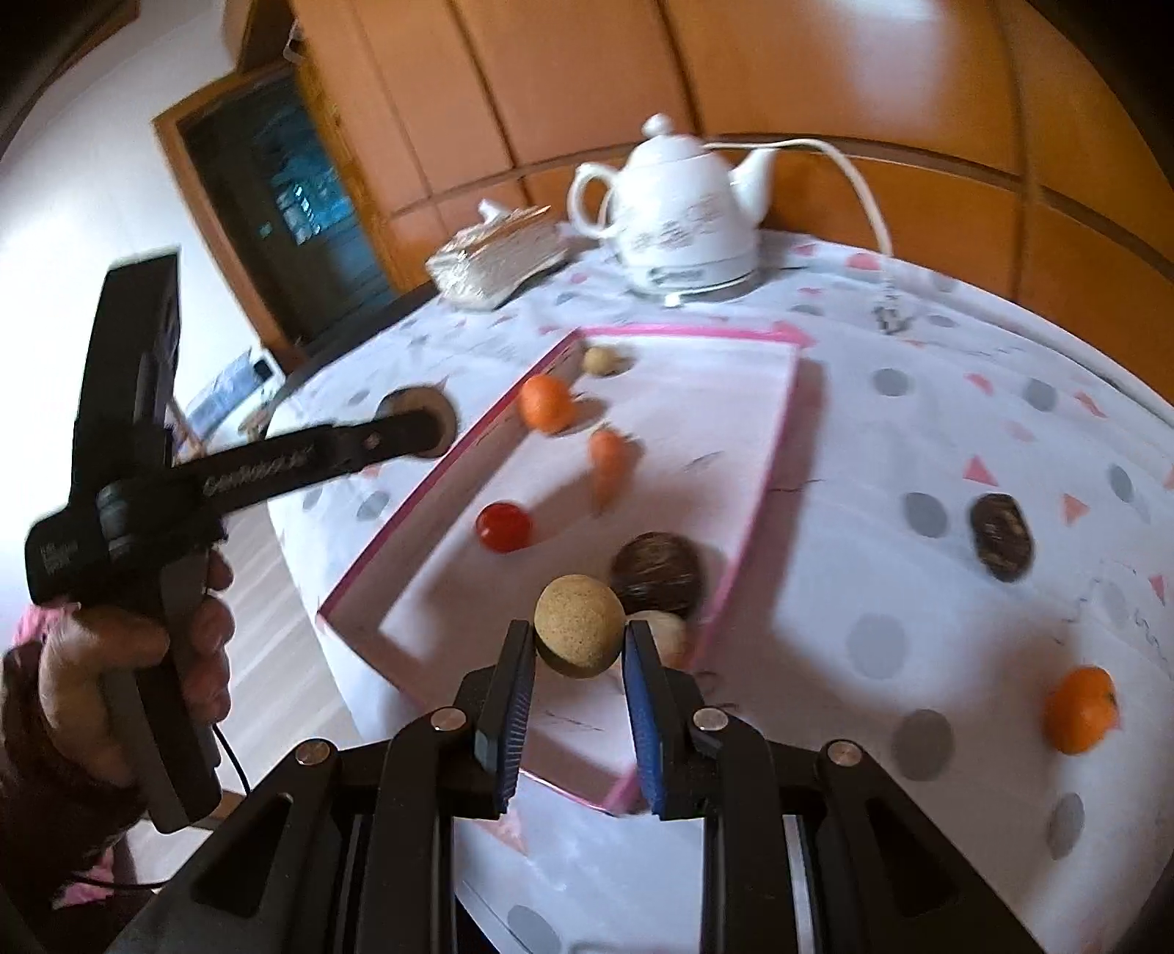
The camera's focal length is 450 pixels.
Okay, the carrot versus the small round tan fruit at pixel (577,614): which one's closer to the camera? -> the small round tan fruit
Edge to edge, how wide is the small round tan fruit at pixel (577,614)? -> 2.3cm
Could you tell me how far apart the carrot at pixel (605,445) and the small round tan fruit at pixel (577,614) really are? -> 15.8cm
